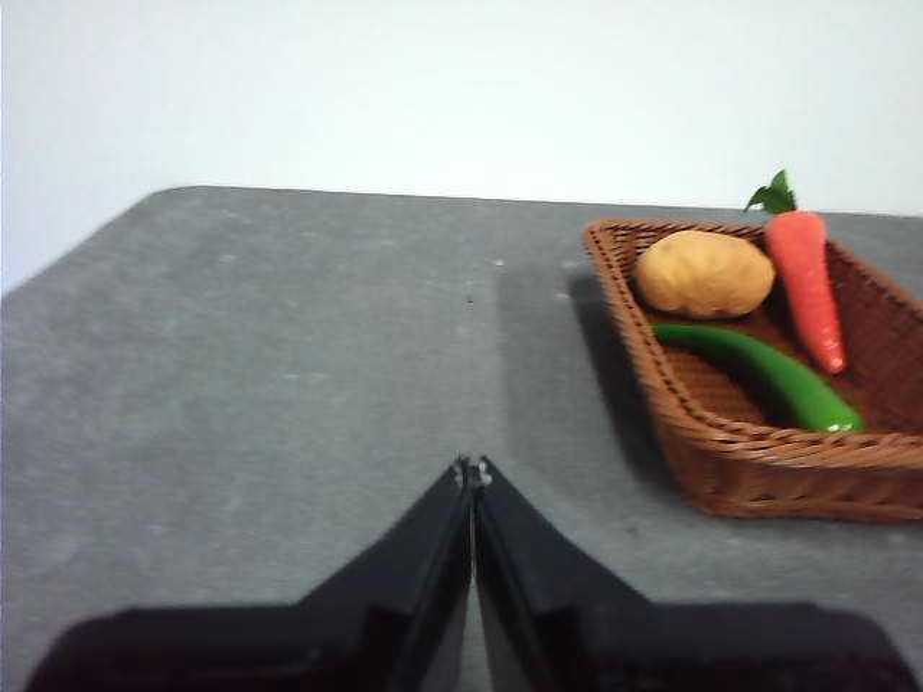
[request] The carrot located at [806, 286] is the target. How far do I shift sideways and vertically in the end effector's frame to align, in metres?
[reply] Go 0.227 metres right and 0.046 metres down.
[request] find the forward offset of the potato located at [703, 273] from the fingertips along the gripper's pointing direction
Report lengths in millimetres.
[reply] 324 millimetres along the approach axis.
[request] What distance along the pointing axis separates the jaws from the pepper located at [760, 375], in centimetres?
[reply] I'd say 22.7 centimetres.
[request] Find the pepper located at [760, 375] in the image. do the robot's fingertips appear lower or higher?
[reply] The robot's fingertips are lower in the image.
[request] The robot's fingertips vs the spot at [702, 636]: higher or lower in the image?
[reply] The robot's fingertips are higher in the image.
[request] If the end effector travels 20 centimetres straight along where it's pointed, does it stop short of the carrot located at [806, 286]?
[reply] yes
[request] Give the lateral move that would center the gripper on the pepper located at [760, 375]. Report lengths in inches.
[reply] Roughly 6.4 inches right.
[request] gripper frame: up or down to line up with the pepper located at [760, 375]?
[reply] It's down in the gripper's frame.
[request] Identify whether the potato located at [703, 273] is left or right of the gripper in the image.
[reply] Confirmed: right.
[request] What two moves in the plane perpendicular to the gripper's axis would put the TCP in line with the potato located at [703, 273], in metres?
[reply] Go 0.158 metres right and 0.038 metres down.
